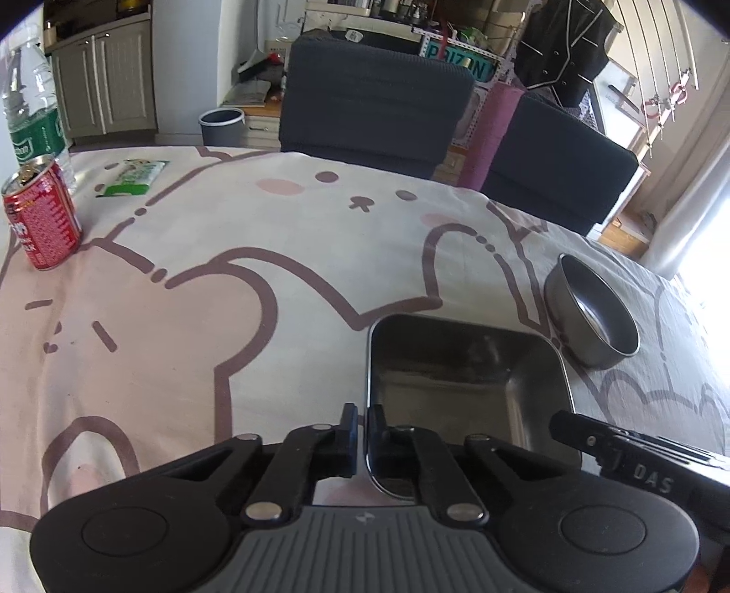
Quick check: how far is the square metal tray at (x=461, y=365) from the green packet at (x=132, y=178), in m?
Straight line: 0.381 m.
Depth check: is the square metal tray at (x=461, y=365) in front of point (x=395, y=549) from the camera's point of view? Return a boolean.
False
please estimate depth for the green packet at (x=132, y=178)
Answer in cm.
That's 28.7 cm.
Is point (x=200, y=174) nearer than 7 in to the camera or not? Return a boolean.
False
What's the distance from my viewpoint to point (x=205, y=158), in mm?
Estimated at 325 mm.
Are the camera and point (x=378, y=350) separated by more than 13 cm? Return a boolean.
True
